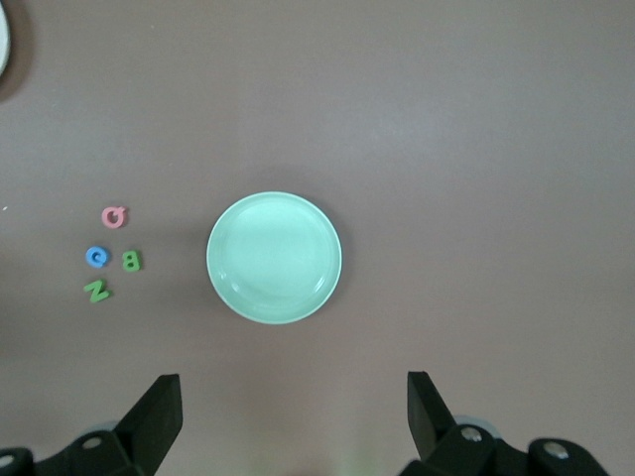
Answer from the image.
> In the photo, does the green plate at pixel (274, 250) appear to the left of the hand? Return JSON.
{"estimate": true}
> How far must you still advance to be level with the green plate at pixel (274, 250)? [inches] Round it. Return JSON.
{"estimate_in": 17}
